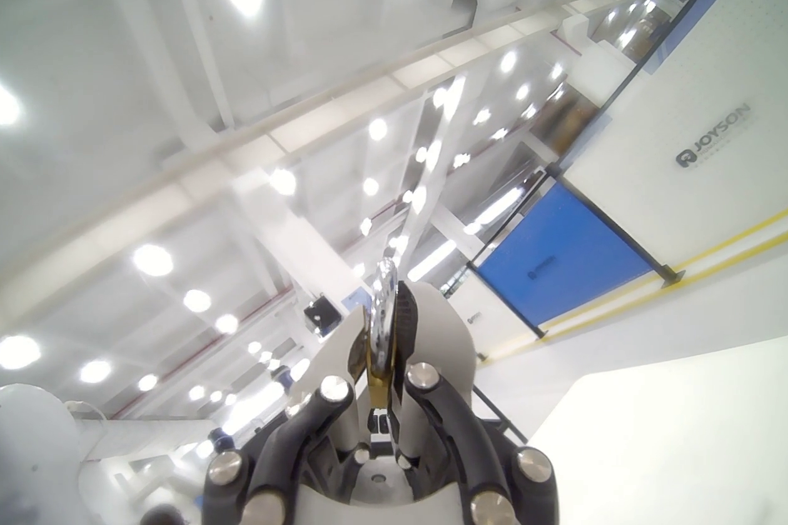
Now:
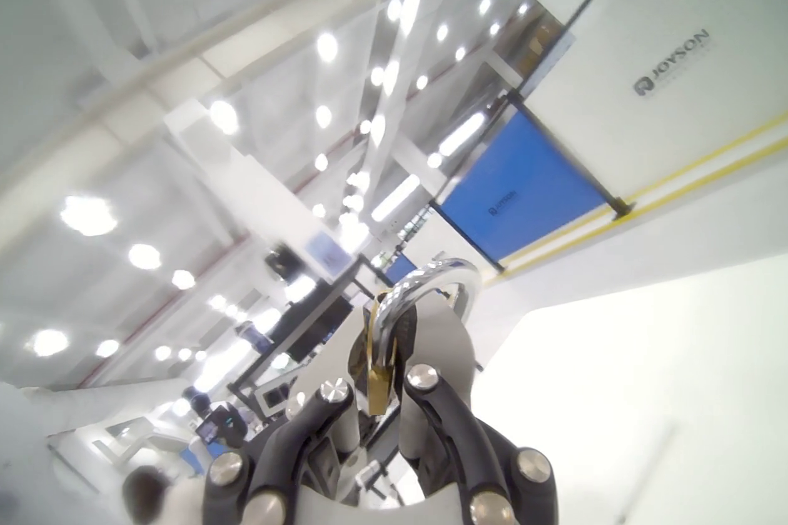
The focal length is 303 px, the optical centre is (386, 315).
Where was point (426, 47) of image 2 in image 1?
[467, 129]
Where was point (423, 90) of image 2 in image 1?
[463, 166]
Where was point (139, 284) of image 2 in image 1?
[186, 324]
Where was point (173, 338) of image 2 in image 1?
[208, 379]
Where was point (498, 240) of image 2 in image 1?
[536, 304]
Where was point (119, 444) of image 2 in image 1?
[138, 480]
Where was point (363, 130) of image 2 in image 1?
[405, 199]
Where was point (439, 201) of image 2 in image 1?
[477, 264]
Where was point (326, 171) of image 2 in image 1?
[368, 235]
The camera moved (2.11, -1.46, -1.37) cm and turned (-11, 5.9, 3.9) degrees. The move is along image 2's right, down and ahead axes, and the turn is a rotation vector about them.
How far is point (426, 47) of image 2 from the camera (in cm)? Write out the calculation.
Same point in image 1: (467, 129)
Lens distortion: too large to triangulate
Estimated depth ≈ 447.4 cm
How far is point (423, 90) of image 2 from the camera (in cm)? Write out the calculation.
Same point in image 1: (463, 166)
Lens distortion: too large to triangulate
Estimated depth ≈ 532.9 cm
